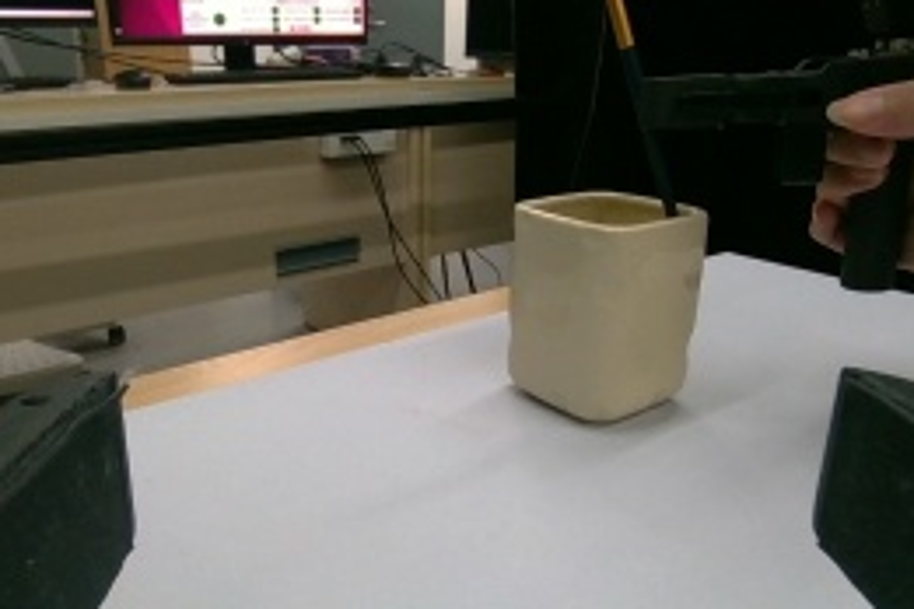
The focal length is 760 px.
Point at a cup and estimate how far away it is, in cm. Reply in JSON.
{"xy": [607, 257], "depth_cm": 36.2}
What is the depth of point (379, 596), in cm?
28.2
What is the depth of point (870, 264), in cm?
36.3
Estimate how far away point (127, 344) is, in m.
2.113
